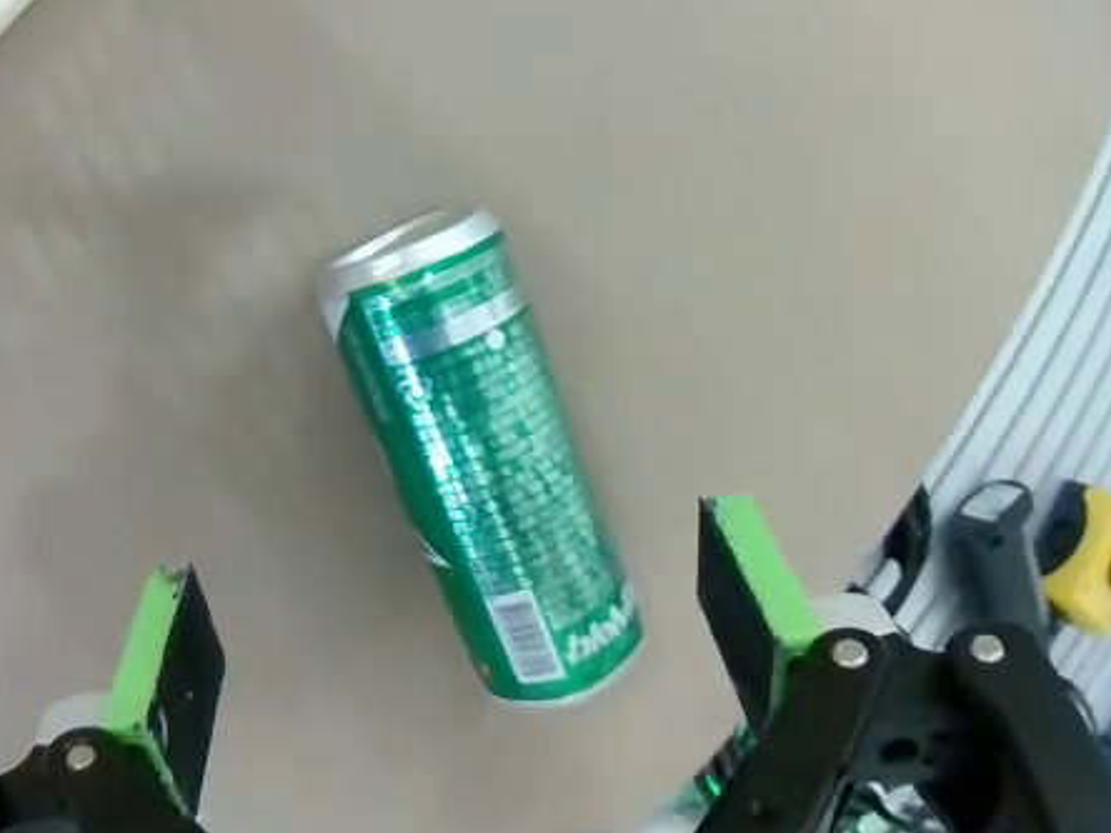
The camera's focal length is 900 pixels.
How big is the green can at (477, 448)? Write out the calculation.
Actual size ≈ 15.0 cm
Edge pixels: (397, 228), (568, 700)
Size in pixels = √((568 - 397)² + (700 - 228)²) = 502 px
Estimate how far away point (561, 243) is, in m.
0.289
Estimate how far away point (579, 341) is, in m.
0.292
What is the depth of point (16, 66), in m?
0.246
